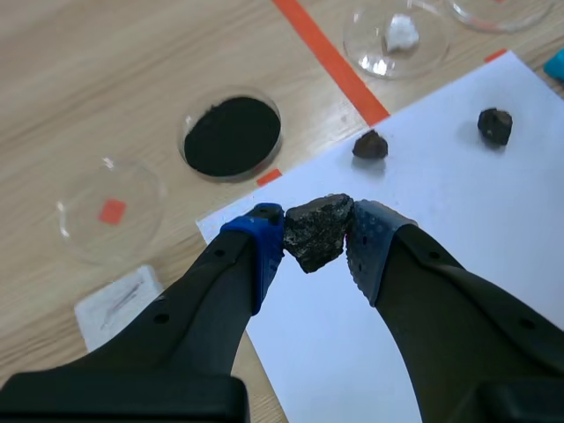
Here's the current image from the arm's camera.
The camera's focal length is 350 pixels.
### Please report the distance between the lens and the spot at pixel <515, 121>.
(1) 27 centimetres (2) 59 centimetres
1

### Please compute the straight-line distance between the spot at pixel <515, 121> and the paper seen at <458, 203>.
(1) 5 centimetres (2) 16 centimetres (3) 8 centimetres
3

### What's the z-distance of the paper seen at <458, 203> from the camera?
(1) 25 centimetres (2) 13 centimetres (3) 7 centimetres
1

